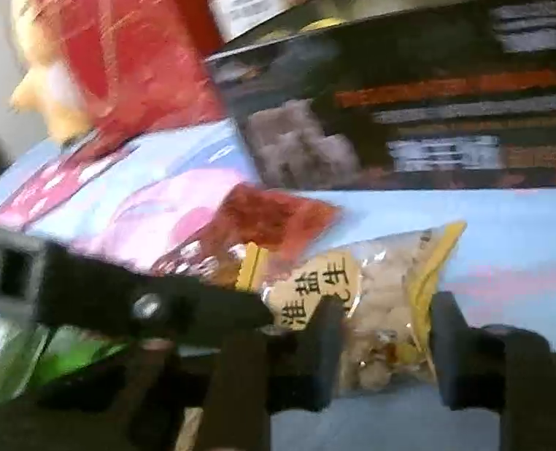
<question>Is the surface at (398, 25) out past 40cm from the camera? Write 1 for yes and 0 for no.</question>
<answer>0</answer>
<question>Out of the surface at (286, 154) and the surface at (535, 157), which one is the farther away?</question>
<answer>the surface at (286, 154)</answer>
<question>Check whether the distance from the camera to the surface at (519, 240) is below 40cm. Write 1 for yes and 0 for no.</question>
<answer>1</answer>
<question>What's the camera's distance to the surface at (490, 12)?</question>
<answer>17.4cm</answer>
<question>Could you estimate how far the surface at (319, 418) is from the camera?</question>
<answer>16.4cm</answer>
